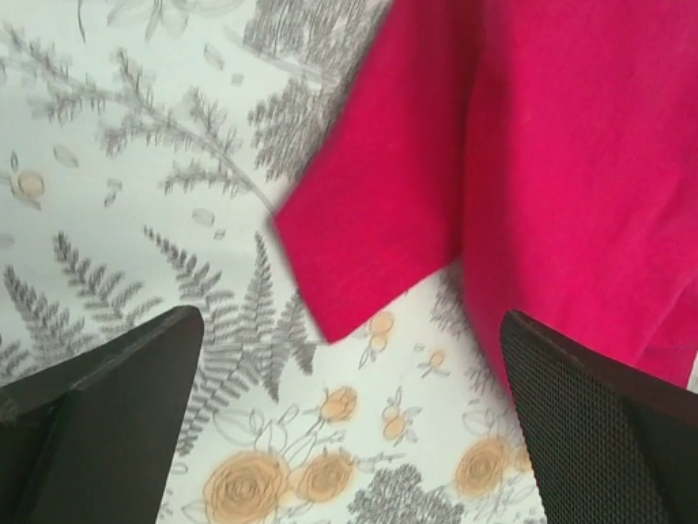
1. does the surface at <475, 281> sit further than 20 cm away from the lens
Answer yes or no.
yes
2. Which is the more distant of the surface at <74, 177> and the surface at <422, 213>?
surface at <422, 213>
3. For this image, is the camera closer to the surface at <621, 345> or not, when compared with the surface at <271, 230>? Answer yes or no.
no
4. Is the surface at <359, 328> further back in the scene than the surface at <293, 68>? Answer yes or no.
yes
5. How far would I have to move to get from the surface at <422, 213> to the surface at <271, 230> in a straight line? In cm, please. Roughly is fine. Number only.
7
6. Can you measure the surface at <74, 177> to the surface at <475, 281>? In cm, please. Roughly is fine. Number only.
17
